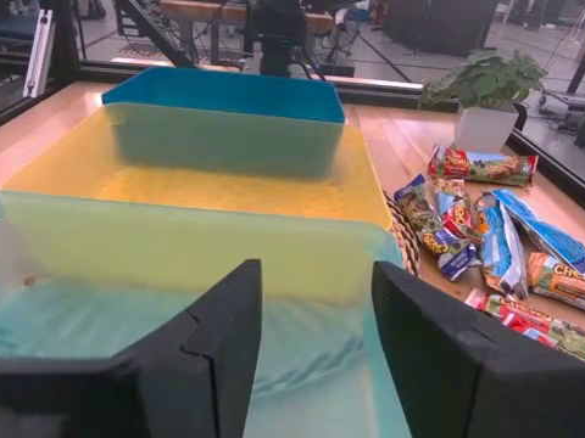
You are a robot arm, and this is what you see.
Q: Is it pixel 256,232 or pixel 568,278 that's closer to the camera?
A: Pixel 256,232
Q: Relative to the camera, is pixel 397,179 farther off than pixel 202,225? (yes/no)
A: Yes
Q: Quick one: pixel 573,37 or pixel 99,89, which is farther out from the camera?
A: Pixel 573,37
